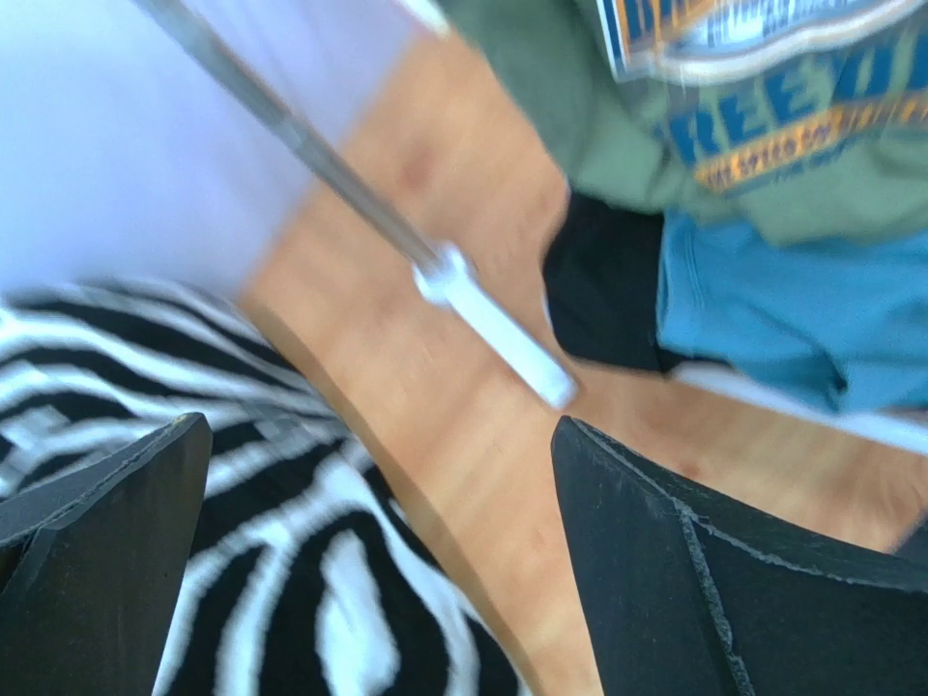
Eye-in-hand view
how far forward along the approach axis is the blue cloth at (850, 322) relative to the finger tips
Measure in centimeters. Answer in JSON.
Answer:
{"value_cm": 12.4}
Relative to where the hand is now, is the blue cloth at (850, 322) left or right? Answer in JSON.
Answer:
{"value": "right"}
